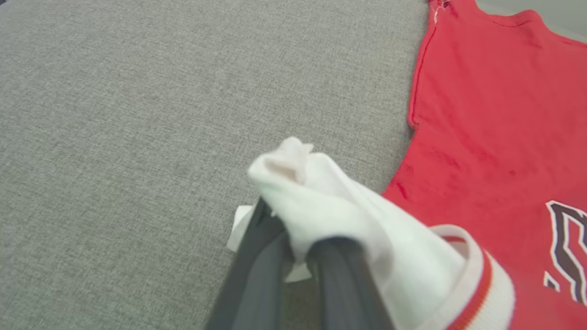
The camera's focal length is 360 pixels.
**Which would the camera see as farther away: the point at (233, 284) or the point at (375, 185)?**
point at (375, 185)

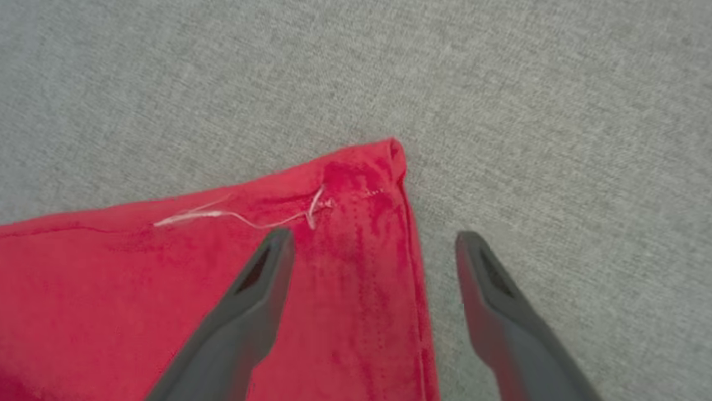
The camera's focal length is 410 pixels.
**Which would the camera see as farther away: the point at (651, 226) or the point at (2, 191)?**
point at (2, 191)

